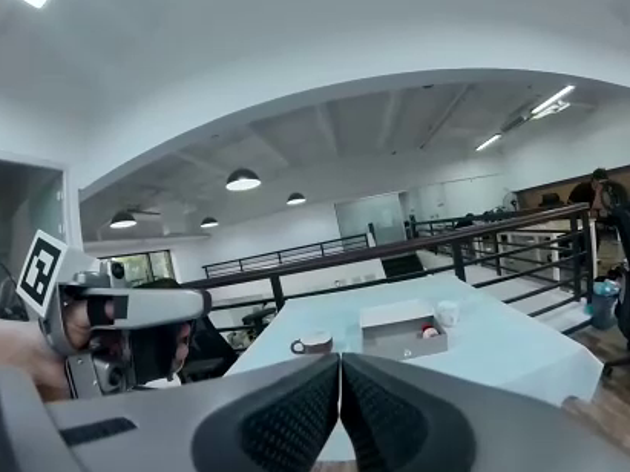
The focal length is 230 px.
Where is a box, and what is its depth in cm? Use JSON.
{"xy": [391, 327], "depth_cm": 70.5}
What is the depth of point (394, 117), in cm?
483.3
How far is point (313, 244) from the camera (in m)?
7.143
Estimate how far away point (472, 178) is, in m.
6.691
